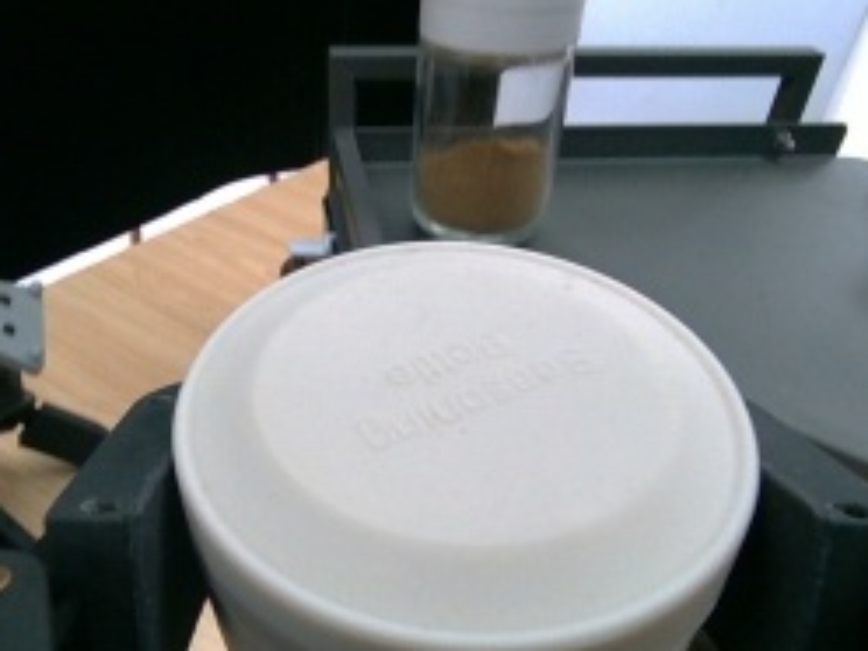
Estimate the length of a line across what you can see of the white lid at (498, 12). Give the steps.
True size ≈ 5.4 cm
Opposite edges: (421, 12), (582, 12)
Size in the image = 582 - 421 = 161 px
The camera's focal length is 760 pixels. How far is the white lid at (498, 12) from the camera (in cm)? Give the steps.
Depth = focal length · true size / size in the image = 760 · 5.4 / 161 = 25.5 cm
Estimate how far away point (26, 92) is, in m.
1.165
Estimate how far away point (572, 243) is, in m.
0.317
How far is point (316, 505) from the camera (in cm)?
6.0
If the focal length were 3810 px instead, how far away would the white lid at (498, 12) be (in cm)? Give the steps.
Depth = focal length · true size / size in the image = 3810 · 5.4 / 161 = 127.8 cm
